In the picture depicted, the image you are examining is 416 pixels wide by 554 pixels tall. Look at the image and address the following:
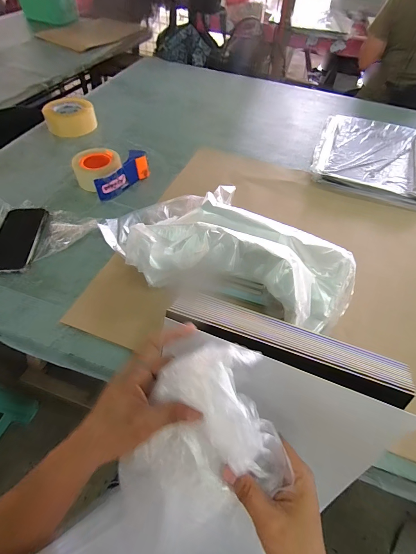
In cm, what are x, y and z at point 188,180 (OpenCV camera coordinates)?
(-4.7, -24.5, 75.7)

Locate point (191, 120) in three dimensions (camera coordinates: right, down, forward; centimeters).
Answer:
(-5.3, -53.2, 101.6)

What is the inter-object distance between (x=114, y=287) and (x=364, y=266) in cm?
49.3

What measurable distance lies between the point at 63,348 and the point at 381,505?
1228 millimetres

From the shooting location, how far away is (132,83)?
115.3 centimetres

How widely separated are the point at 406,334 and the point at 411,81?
1.342 metres

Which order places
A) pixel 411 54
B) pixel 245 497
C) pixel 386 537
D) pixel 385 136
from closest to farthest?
pixel 245 497
pixel 385 136
pixel 386 537
pixel 411 54

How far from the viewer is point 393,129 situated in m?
0.930

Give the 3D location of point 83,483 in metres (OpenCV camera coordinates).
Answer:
(-0.119, 0.197, 0.290)

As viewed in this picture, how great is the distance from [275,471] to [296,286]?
261 mm

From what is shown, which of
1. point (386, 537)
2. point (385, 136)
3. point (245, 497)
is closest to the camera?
point (245, 497)

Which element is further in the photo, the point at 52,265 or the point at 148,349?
the point at 52,265

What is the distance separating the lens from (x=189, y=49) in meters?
2.012

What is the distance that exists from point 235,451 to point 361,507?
1202mm

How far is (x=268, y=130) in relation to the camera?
97.7cm

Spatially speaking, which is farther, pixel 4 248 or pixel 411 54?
pixel 411 54

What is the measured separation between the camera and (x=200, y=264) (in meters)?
0.473

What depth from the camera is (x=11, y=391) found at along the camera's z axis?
3.678 ft

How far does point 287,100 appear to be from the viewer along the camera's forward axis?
1124 mm

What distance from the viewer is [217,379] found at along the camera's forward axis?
0.238m

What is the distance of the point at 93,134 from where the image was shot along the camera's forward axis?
0.905m

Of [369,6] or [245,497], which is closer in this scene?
[245,497]

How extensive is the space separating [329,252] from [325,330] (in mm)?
132
